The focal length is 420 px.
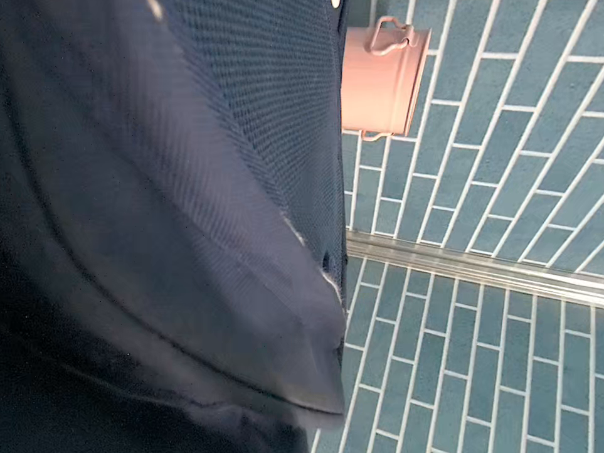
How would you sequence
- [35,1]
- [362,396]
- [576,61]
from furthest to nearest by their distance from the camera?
[362,396] → [576,61] → [35,1]

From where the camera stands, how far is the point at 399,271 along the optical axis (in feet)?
2.876

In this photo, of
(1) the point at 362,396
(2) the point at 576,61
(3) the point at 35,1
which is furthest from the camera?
(1) the point at 362,396

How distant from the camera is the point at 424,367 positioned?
77.0 cm

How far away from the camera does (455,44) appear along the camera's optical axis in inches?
23.08

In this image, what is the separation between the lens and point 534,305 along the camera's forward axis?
832mm

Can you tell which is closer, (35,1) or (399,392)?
(35,1)

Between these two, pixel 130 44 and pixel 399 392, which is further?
pixel 399 392

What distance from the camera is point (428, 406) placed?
0.732 m

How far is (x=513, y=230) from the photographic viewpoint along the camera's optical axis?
0.791 metres

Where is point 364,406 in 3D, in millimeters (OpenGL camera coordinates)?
(105, -295, -732)

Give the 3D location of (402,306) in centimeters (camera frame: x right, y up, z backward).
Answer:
(18.1, -14.9, -83.7)

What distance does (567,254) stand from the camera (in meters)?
0.800

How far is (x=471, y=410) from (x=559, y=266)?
0.920 ft

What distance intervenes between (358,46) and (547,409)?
61.2cm

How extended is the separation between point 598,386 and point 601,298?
0.142 m

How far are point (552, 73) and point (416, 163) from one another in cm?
19.7

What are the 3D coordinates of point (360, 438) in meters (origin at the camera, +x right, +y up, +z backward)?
(0.096, -0.336, -0.700)

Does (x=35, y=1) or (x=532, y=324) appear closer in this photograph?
(x=35, y=1)

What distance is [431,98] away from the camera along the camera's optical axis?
0.645 meters

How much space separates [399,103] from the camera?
468 mm

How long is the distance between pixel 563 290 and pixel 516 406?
0.217m

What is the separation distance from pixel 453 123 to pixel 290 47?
0.583 metres
